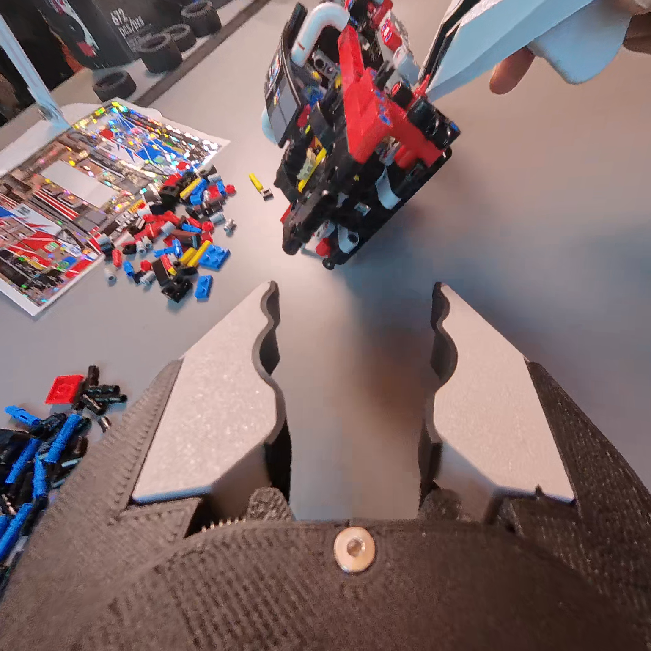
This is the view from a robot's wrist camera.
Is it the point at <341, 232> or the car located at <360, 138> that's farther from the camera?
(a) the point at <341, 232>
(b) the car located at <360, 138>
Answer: (a)
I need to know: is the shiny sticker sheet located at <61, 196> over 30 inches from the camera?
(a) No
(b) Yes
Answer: (a)
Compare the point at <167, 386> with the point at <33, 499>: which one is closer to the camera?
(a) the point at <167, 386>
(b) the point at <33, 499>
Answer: (a)
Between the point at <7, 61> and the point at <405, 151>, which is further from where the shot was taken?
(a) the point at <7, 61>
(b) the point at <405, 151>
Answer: (a)
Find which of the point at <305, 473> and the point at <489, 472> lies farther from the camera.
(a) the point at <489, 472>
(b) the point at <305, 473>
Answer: (b)
